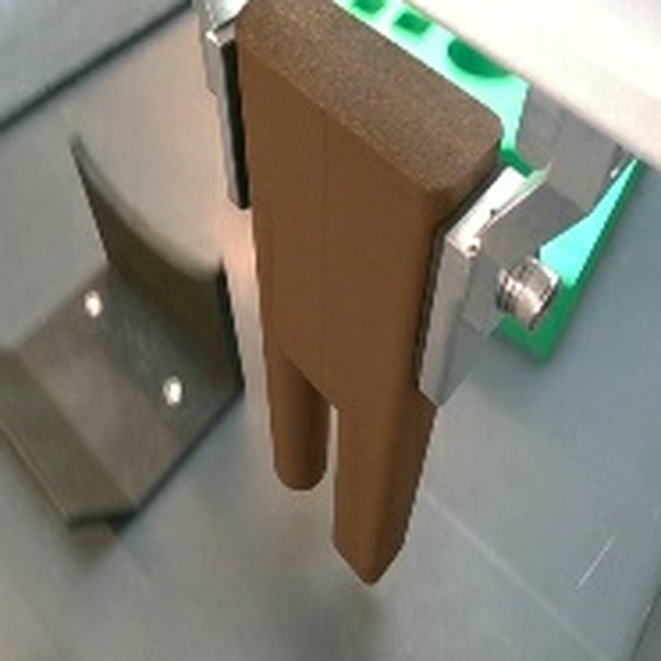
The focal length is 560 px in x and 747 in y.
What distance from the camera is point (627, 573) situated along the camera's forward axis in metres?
0.26

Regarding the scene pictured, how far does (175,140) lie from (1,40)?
15.7cm

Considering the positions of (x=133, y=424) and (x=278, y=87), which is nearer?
(x=278, y=87)

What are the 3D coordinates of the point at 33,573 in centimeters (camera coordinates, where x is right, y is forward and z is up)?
(-14.4, 26.0, -8.9)

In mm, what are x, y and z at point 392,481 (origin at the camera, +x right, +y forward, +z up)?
(19, 169, -35)

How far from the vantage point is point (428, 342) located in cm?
12.7

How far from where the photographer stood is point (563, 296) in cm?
28.8

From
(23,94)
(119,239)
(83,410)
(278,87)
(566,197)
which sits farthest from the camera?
(23,94)

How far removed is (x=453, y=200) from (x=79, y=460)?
0.767ft

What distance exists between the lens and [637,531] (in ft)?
0.88

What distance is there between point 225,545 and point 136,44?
37.8 centimetres

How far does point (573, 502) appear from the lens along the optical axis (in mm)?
275

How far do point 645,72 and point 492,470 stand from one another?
237 mm

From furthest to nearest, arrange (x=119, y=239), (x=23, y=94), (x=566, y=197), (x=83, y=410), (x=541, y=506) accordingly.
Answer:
(x=23, y=94), (x=119, y=239), (x=83, y=410), (x=541, y=506), (x=566, y=197)

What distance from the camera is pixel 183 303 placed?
11.66 inches

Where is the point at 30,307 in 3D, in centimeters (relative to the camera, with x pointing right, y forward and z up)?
(-19.0, 34.6, 1.1)

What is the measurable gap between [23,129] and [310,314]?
38.9 centimetres

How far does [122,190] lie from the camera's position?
1.310ft

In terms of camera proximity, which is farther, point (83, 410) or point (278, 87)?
point (83, 410)

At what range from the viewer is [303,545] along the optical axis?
0.27 m

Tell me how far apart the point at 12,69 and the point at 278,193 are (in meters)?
0.41

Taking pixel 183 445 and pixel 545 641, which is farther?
pixel 183 445

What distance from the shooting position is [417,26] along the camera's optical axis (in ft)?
1.39
